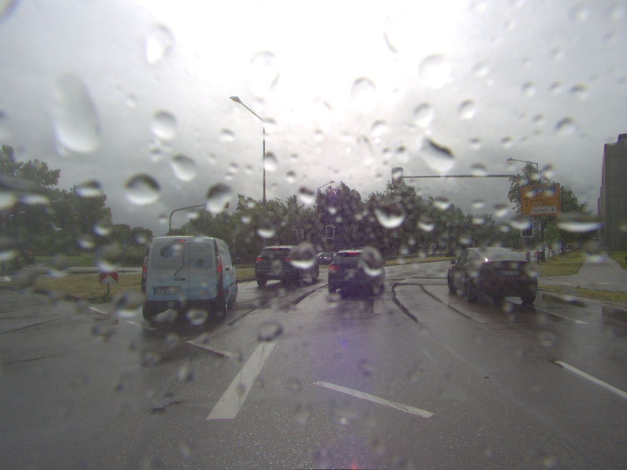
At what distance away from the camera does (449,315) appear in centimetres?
923

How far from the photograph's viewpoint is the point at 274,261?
15677 millimetres

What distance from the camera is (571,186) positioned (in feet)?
125

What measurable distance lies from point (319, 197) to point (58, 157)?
38771mm

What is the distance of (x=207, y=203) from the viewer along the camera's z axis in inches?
1330

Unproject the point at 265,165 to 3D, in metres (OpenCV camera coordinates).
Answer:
(-3.09, -4.36, 25.25)

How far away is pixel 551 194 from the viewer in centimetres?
1808

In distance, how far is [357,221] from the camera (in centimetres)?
5498

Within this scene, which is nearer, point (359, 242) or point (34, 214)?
point (34, 214)

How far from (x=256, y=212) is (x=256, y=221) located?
4.59ft

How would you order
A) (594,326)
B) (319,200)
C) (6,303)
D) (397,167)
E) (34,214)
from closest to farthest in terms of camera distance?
1. (594,326)
2. (6,303)
3. (397,167)
4. (34,214)
5. (319,200)

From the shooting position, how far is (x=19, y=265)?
1349 inches

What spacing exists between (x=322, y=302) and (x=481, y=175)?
43.8ft

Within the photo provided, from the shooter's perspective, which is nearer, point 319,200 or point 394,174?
point 394,174

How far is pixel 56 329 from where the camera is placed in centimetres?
1133

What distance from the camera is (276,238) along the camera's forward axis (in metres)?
51.6

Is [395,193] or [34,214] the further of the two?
[395,193]

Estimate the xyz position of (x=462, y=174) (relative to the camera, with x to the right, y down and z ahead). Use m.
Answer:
(8.13, -3.14, 20.56)

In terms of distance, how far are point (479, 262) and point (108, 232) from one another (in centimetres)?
6451

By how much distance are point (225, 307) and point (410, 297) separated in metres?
6.64

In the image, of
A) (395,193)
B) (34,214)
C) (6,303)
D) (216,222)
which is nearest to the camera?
(6,303)

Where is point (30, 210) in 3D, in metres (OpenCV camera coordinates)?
(-23.98, -1.96, 34.12)

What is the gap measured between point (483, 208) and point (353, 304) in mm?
12145
